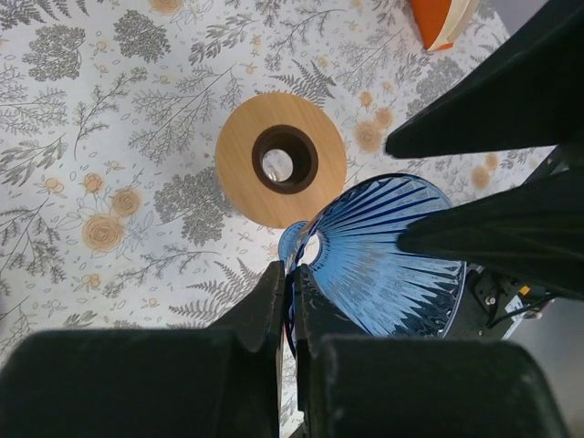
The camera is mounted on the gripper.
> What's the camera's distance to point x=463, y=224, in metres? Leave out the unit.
0.130
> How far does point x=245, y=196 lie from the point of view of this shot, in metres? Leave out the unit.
0.296
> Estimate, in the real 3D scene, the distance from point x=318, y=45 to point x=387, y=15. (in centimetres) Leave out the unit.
13.7
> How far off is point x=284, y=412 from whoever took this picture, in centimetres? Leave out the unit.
8.8
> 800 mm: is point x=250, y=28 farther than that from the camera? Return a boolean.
False
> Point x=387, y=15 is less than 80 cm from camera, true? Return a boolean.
True
